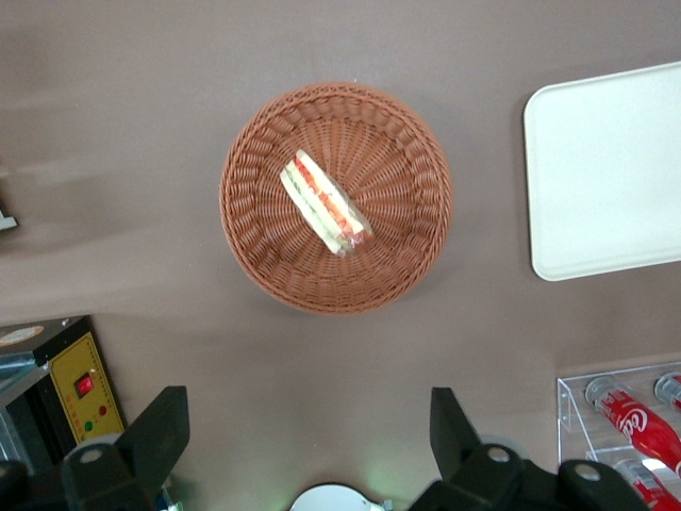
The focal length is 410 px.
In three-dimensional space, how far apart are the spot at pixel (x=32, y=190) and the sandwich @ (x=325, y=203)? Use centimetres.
About 42.1 centimetres, straight-line.
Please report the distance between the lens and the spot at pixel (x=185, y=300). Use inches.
Depth: 24.1 inches.
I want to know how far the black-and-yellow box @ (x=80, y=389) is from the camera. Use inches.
I'd say 22.3 inches.
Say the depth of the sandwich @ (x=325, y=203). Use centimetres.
It's 47.9 centimetres away.
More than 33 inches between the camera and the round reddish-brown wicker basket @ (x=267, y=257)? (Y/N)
N
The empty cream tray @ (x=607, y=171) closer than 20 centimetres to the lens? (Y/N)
N
